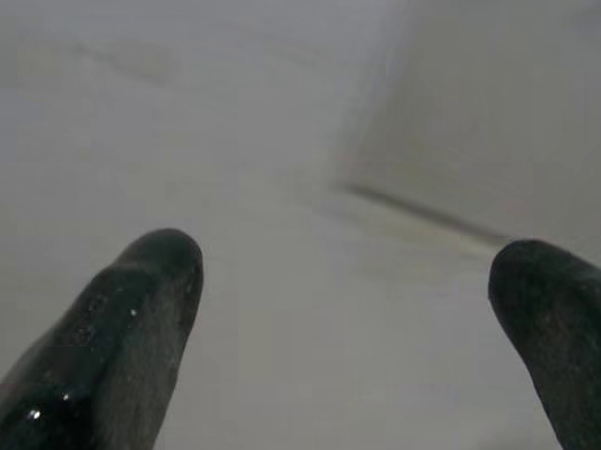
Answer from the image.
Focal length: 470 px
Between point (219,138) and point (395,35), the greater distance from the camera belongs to point (219,138).
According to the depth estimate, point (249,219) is 35 cm from the camera.
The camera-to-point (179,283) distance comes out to 9 cm.
